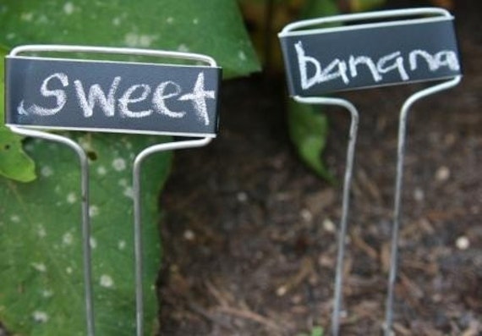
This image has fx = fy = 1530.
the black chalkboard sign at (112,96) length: 3.4 inches.
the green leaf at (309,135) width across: 0.8 inches.
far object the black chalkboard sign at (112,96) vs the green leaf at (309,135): The green leaf.
